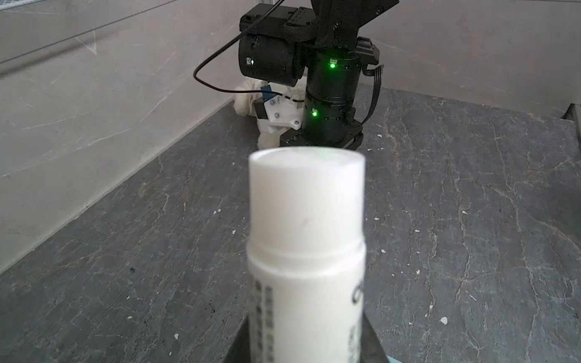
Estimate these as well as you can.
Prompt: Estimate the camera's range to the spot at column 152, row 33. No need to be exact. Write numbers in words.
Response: fifty-four centimetres

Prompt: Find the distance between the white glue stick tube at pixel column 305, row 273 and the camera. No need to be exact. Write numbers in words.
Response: five centimetres

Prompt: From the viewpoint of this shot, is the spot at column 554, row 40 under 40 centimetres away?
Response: no

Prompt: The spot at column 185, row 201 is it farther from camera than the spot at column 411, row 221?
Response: yes

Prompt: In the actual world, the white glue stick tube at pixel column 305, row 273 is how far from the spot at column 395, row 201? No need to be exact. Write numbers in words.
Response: forty-one centimetres

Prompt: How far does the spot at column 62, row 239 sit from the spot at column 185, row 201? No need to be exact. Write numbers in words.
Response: nineteen centimetres

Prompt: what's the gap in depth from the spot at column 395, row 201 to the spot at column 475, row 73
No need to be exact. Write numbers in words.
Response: sixteen centimetres

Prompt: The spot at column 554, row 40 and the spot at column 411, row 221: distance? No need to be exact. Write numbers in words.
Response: forty-five centimetres

